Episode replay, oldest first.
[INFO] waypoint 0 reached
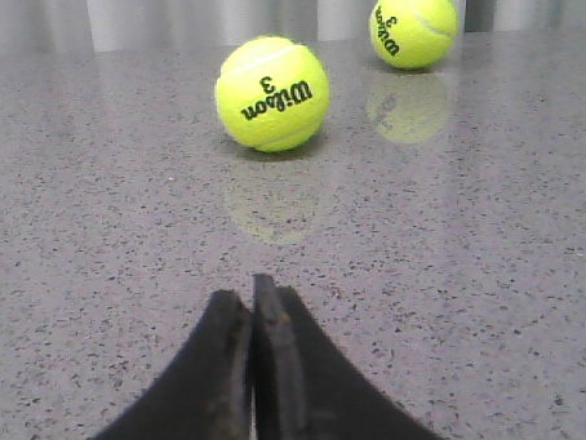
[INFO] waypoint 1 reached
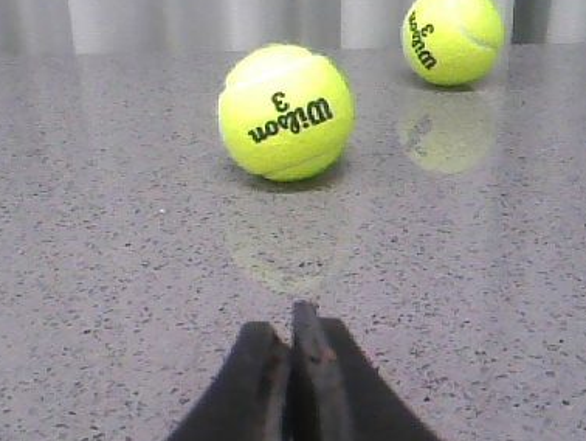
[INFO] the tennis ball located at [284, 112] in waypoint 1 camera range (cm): 33.8
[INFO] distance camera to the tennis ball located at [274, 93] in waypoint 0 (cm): 33.1
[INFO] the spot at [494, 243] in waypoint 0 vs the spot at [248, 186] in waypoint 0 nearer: spot at [494, 243] in waypoint 0
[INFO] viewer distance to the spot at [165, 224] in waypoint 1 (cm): 34.0
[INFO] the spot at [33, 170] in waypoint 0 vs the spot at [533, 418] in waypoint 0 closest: spot at [533, 418] in waypoint 0
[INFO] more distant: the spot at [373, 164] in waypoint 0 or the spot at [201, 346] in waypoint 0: spot at [373, 164] in waypoint 0
